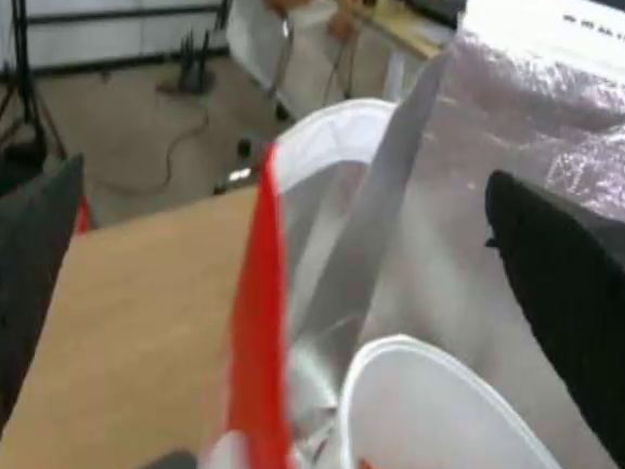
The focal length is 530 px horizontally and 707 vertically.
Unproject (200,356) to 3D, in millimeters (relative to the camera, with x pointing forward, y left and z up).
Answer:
(543, 116, -94)

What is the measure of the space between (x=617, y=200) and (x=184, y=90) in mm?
2711

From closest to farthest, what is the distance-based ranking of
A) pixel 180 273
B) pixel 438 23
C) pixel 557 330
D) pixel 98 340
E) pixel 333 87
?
pixel 557 330 < pixel 98 340 < pixel 180 273 < pixel 438 23 < pixel 333 87

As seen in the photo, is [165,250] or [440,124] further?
[165,250]

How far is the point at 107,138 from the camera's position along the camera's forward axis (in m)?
2.351

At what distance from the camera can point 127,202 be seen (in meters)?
2.080

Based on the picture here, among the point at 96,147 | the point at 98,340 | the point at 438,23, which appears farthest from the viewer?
the point at 96,147

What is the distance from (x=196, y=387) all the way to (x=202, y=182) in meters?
1.842

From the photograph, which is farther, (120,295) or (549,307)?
(120,295)

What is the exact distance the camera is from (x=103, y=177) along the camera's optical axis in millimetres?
2152

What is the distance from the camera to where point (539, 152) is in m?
0.364

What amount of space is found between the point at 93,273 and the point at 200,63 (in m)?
2.533

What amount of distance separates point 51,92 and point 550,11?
267.1 cm

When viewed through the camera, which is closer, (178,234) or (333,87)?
(178,234)

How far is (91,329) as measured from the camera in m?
0.528

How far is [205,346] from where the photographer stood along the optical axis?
21.88 inches

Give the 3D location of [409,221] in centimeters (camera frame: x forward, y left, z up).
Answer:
(39.9, -7.0, 0.8)

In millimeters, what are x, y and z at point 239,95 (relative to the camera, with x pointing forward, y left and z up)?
(2956, 415, 596)

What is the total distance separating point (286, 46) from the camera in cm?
181.4

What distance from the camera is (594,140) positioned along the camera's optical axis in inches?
13.97

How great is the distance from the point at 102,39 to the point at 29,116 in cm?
90.6

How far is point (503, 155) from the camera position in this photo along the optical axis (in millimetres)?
369

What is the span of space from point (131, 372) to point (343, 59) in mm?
1403
